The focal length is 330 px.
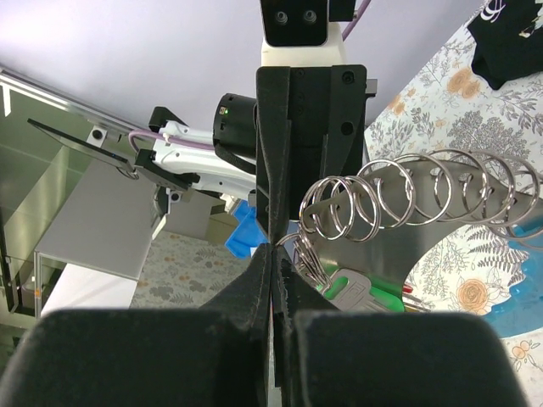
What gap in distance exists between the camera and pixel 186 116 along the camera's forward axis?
84.7 centimetres

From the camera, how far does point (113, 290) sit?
2.309 meters

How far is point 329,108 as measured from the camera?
0.646 feet

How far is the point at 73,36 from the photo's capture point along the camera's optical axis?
2.309ft

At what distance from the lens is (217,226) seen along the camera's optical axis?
3023 mm

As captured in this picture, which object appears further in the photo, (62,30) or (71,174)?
(71,174)

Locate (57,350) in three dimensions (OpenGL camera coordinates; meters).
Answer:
(-0.021, -0.014, -0.032)

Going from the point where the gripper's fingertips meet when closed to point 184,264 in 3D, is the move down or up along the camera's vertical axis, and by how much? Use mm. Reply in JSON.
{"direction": "down", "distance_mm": 403}

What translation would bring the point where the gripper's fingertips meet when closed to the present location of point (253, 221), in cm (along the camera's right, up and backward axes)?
(-6.5, -2.6, -87.3)

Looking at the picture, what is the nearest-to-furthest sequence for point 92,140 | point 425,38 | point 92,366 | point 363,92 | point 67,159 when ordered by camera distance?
point 92,366 < point 363,92 < point 425,38 < point 92,140 < point 67,159

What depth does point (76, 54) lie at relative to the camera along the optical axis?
0.735 m

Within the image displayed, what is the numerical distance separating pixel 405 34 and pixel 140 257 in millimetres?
2232

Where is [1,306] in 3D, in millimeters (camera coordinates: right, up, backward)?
(-2920, -1061, -3510)

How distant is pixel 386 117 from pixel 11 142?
3.120m

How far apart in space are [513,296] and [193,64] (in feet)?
2.358

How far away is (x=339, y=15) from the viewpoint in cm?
20.5

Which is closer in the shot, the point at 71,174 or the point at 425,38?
the point at 425,38

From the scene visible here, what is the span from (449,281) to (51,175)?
3.452m

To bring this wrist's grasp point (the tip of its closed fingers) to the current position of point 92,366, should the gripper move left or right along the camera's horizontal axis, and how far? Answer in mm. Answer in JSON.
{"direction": "left", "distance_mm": 16}

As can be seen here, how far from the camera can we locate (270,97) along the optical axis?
198mm

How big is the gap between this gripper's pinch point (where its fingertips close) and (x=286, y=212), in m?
0.029

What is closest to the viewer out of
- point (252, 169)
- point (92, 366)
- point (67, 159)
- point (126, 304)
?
point (92, 366)

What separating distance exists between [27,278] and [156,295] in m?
2.276

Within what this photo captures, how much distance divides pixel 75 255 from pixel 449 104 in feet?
7.922

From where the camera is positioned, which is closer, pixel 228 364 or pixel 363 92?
pixel 228 364

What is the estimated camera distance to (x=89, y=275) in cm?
231.8

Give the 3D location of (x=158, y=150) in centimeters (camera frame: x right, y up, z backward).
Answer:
(-15.5, 7.6, -44.1)
